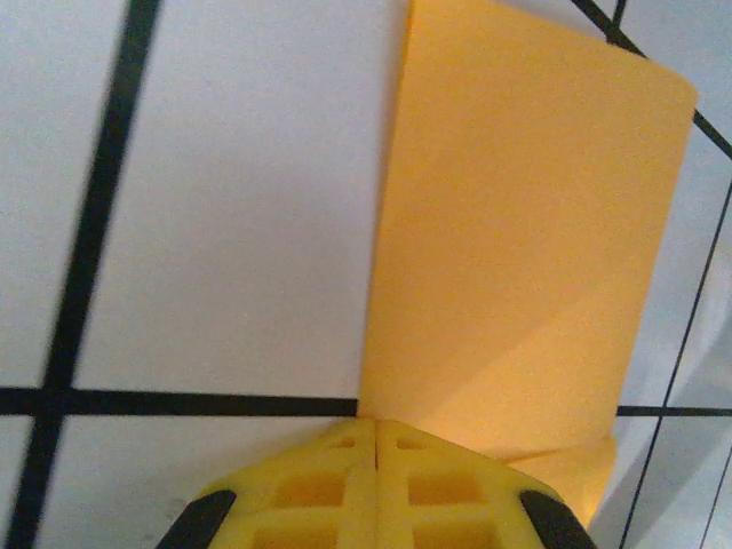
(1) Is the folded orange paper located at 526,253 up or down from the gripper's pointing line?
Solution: up
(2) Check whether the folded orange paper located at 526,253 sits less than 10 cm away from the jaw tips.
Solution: yes
